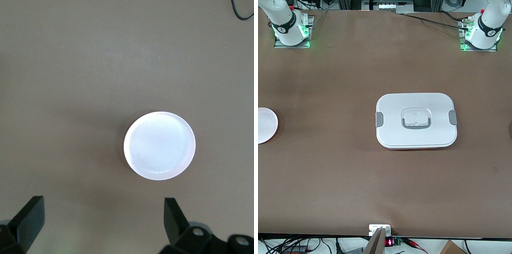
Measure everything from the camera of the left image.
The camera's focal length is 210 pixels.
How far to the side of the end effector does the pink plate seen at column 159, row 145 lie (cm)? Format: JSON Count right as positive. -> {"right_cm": 11.9}
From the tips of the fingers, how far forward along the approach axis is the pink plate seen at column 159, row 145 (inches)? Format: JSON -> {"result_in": 14.8}
